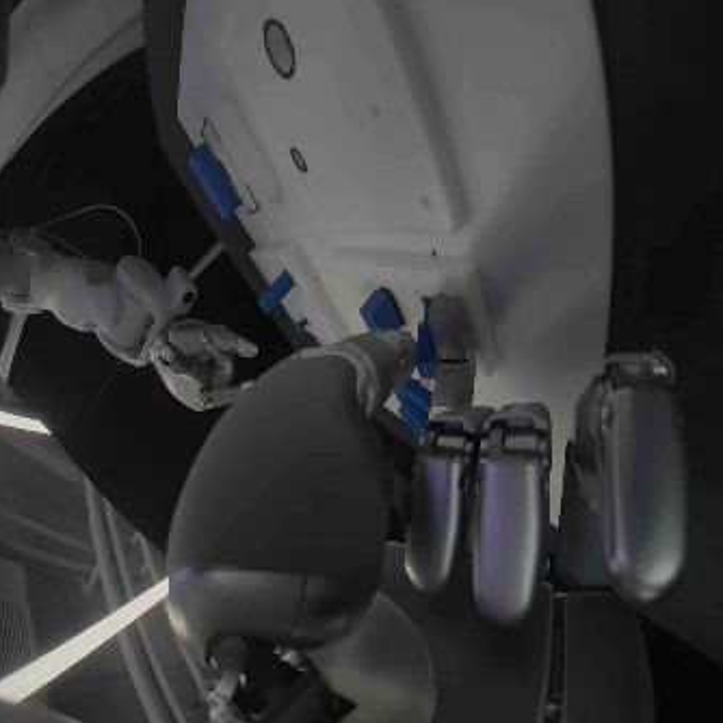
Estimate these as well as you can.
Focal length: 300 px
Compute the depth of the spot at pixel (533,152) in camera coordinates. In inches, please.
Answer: 2.6 inches.
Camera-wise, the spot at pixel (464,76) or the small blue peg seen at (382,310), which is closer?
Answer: The spot at pixel (464,76).
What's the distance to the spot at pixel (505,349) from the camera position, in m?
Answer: 0.131 metres.
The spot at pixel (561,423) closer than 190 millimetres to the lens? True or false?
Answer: True.
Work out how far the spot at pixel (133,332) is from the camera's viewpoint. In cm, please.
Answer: 36.9 centimetres.
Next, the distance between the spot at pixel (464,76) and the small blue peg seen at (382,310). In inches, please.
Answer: 4.3 inches.
